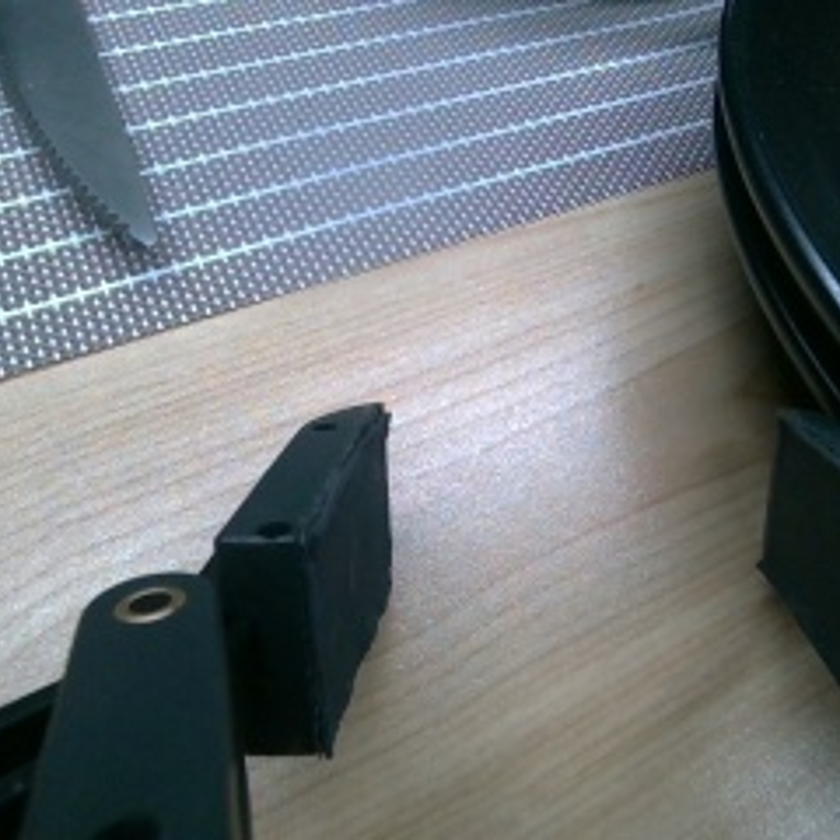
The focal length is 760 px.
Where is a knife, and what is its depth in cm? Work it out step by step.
Pixel: (78, 85)
Endpoints: (37, 133), (113, 97)
Size in the image = √((113 - 37)² + (133 - 97)²) = 84 px
Physical size ≈ 1.6 cm
Distance from the camera = focal length · physical size / size in the image = 760 · 1.6 / 84 = 14.5 cm
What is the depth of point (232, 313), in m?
0.127
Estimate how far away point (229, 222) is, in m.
0.137
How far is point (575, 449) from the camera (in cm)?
12.2
